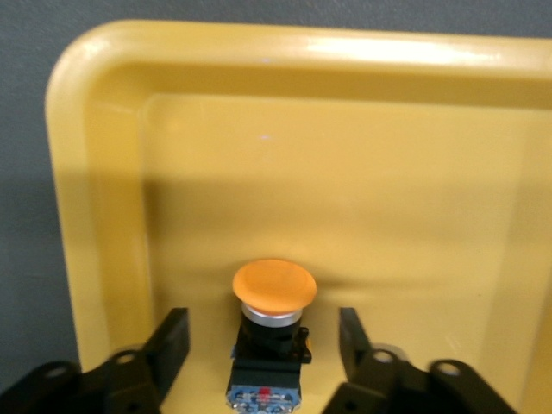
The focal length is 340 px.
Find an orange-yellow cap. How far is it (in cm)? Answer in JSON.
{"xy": [274, 284], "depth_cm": 15.3}
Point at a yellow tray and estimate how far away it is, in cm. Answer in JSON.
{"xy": [103, 172], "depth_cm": 13.8}
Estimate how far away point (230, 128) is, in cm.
15.9
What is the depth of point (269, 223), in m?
0.171
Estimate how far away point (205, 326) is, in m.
0.185
